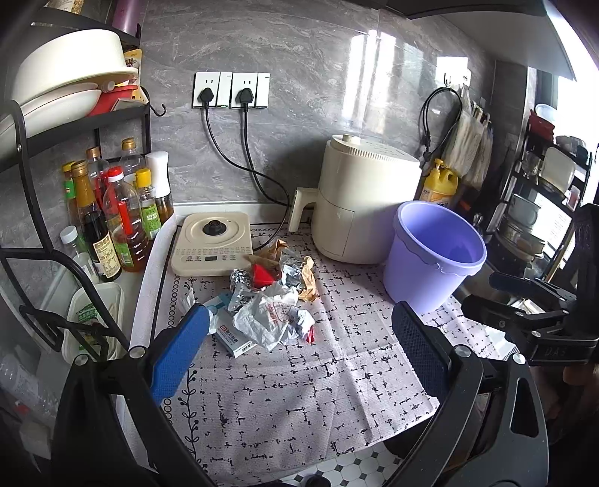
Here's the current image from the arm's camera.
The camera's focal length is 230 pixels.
Seen from the camera, the spot at pixel (368, 419) lies at a depth of 9.1 inches.
The distance from the camera to the spot at pixel (338, 353) is 12.8 inches.
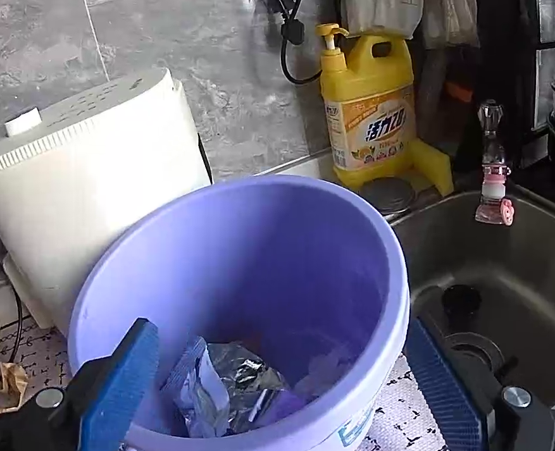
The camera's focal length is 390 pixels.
Seen from the camera, the spot at pixel (13, 247) lies at a depth of 10.7 inches.
The distance from the camera to the spot at pixel (117, 108) is 9.7 inches.
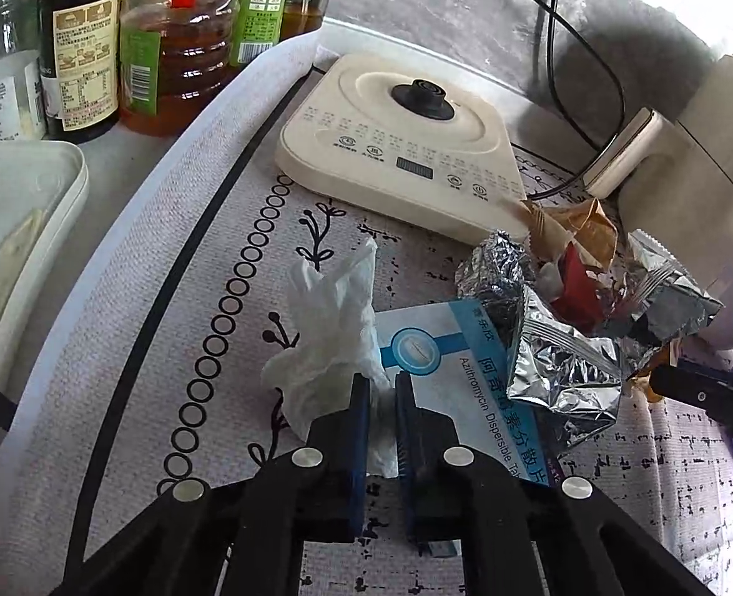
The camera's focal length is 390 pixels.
Seen from the camera, the spot at pixel (147, 390) lies at a depth of 5.3 inches.
The distance from the camera to the spot at pixel (451, 160) is 9.7 inches.
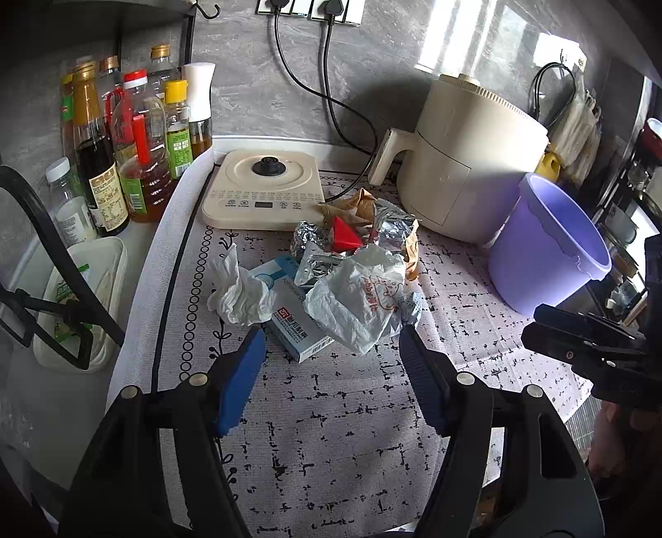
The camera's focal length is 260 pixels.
Seen from the camera, the spot at pixel (526, 190) lies at a depth of 9.9 inches.
The distance from the camera to the spot at pixel (238, 213) is 12.0 inches.
